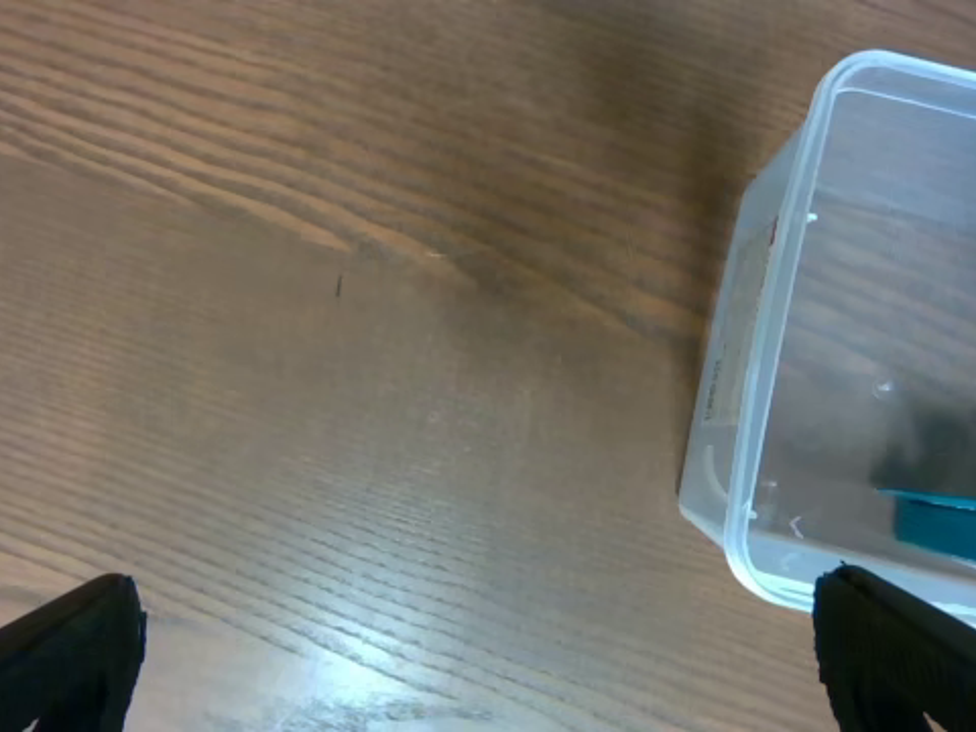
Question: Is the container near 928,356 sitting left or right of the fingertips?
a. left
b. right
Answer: b.

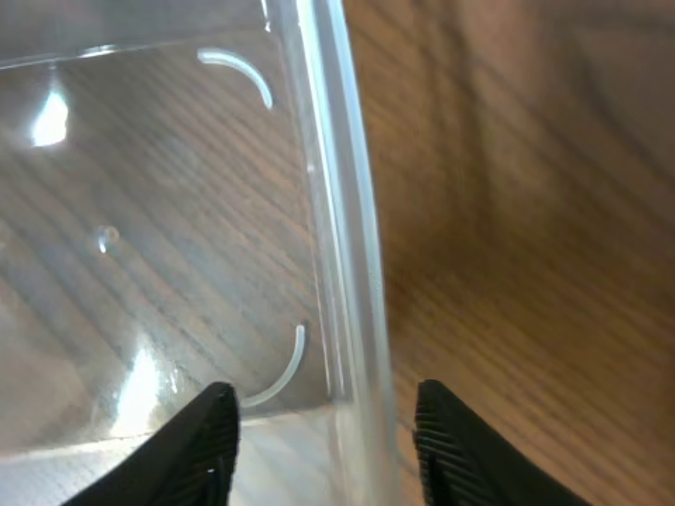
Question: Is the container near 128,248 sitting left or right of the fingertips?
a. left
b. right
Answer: a.

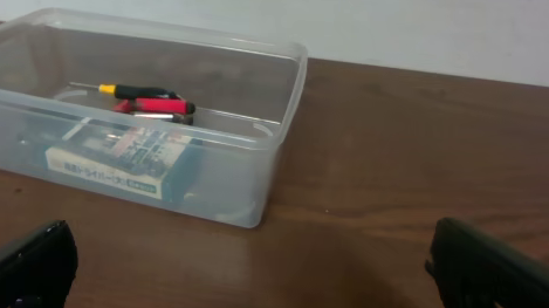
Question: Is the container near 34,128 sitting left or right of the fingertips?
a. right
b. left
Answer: b.

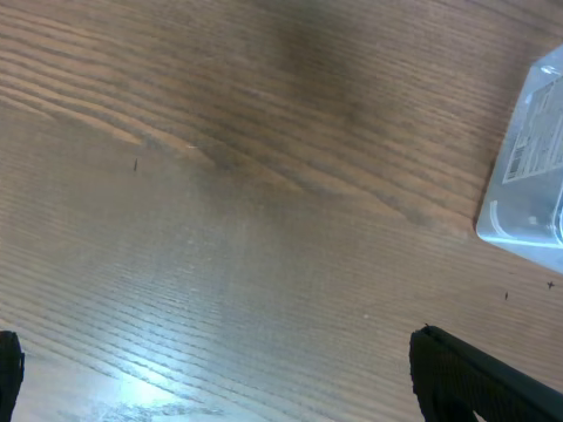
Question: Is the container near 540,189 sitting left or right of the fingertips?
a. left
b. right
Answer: b.

